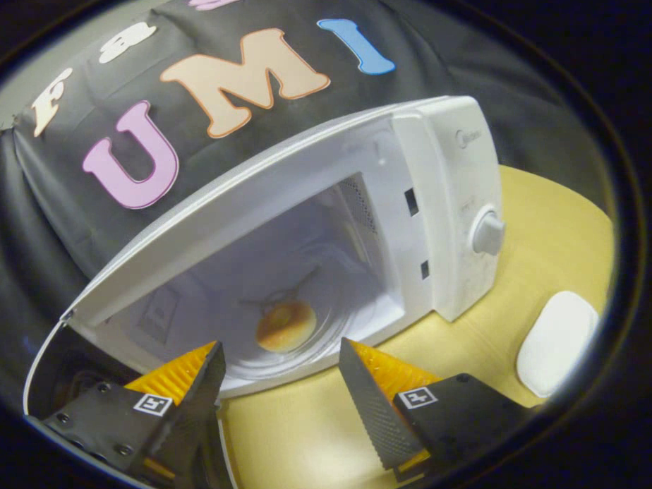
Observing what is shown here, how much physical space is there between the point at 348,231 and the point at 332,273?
0.090m

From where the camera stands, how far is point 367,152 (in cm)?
13.6

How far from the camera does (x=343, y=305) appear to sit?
0.893 feet

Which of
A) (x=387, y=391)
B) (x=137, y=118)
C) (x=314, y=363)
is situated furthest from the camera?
(x=137, y=118)

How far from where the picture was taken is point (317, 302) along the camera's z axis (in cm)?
29.1

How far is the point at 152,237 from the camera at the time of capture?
0.366 ft

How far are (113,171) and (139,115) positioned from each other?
0.661ft

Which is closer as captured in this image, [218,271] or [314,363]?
[314,363]

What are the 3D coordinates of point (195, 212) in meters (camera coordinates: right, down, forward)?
(-0.076, -0.022, 0.116)

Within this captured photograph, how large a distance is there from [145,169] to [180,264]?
21.47 inches

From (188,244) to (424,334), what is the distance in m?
0.273

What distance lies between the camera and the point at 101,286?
0.106 metres

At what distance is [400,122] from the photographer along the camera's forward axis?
4.83 inches

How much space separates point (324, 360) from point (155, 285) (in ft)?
0.642

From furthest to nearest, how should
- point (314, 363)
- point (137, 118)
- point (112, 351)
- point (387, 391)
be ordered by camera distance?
point (137, 118), point (314, 363), point (112, 351), point (387, 391)

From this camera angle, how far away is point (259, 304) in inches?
12.76

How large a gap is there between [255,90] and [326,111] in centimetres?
19.5

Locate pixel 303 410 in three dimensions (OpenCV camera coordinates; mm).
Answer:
(-12, 223, 201)

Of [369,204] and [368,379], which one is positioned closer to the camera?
[368,379]

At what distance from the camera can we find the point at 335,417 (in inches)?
7.17

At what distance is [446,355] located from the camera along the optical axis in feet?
0.668

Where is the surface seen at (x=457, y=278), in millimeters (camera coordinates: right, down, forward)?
(123, 33, 181)

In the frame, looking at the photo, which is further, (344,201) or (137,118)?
(137,118)
